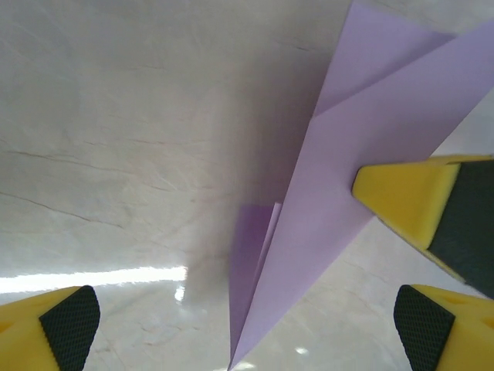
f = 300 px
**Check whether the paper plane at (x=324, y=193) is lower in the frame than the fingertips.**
No.

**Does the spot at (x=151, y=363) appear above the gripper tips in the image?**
No.

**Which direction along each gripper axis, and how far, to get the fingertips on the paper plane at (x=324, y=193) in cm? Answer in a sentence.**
For the tool tip to get to the paper plane at (x=324, y=193), move it 3.9 centimetres to the right, 0.5 centimetres up and 6.2 centimetres forward.

